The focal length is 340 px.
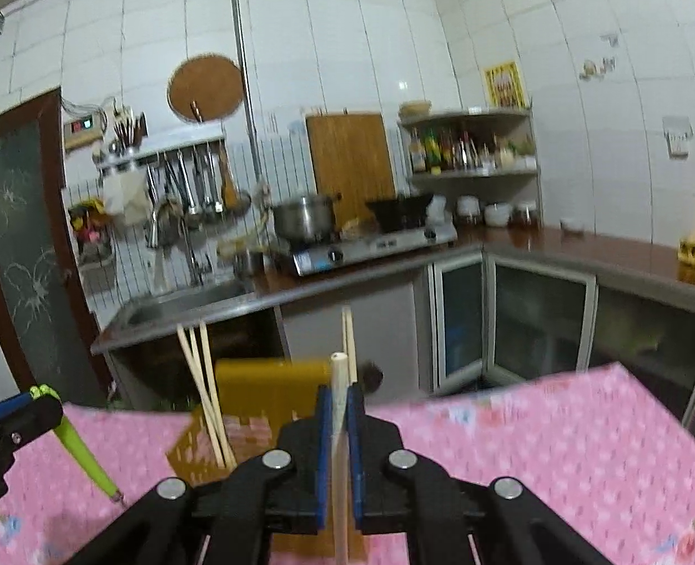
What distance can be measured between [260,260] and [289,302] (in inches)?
16.68

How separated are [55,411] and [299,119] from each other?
165.1 cm

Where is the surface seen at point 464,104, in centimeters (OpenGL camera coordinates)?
(75.1, 114.4, -188.3)

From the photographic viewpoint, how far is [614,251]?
3.280 ft

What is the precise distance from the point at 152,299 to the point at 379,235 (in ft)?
3.143

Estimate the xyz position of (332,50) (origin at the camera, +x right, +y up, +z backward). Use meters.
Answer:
(-0.067, 1.239, -1.517)

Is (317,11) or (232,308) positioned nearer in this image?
(232,308)

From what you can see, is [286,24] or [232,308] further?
[286,24]

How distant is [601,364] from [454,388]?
0.703 metres

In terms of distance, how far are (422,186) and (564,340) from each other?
1131mm

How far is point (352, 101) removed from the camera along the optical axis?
1.620m

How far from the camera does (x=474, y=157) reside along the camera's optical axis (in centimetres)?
158.6

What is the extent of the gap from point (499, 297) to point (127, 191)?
1.608 m

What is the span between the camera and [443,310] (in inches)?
53.16

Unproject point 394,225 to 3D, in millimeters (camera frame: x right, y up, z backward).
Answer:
(200, 240, -1423)

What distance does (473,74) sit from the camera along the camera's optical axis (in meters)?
1.727

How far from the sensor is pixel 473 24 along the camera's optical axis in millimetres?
1548

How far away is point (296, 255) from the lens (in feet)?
3.727

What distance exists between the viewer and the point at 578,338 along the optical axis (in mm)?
1024

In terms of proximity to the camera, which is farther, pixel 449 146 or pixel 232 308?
pixel 449 146

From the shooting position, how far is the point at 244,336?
1.112 metres

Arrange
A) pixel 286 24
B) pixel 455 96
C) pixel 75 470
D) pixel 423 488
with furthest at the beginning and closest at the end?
pixel 455 96 > pixel 286 24 > pixel 75 470 > pixel 423 488

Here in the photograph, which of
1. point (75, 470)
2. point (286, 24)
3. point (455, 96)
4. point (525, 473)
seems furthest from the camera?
point (455, 96)
